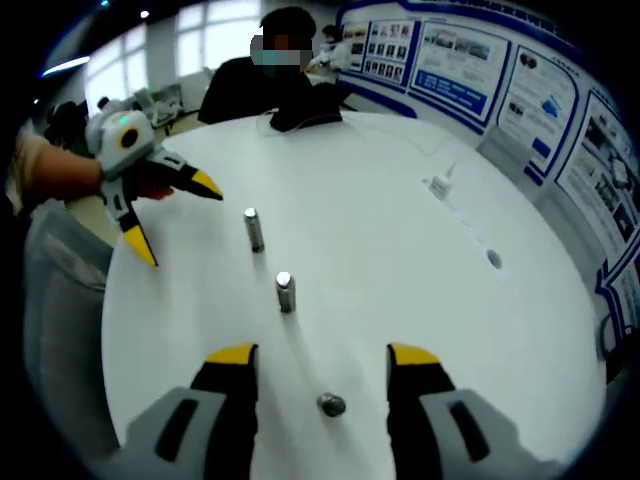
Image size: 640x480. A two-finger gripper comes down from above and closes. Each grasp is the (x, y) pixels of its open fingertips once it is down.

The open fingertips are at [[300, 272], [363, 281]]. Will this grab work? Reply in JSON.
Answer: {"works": false, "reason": "misses"}

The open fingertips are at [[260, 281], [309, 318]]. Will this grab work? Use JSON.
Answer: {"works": true}

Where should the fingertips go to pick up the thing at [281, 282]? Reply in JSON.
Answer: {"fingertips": [[274, 289], [300, 301]]}

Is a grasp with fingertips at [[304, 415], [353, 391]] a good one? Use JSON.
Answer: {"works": true}

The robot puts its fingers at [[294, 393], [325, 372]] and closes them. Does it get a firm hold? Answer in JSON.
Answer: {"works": false, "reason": "slips"}

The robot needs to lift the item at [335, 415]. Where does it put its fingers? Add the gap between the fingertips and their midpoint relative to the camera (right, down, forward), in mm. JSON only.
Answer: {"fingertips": [[316, 423], [341, 384]], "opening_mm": 37, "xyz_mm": [4, 116, 124]}

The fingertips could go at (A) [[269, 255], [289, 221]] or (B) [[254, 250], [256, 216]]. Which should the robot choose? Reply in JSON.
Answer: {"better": "B", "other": "misses"}

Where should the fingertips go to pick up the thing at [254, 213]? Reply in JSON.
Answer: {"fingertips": [[243, 250], [265, 217]]}

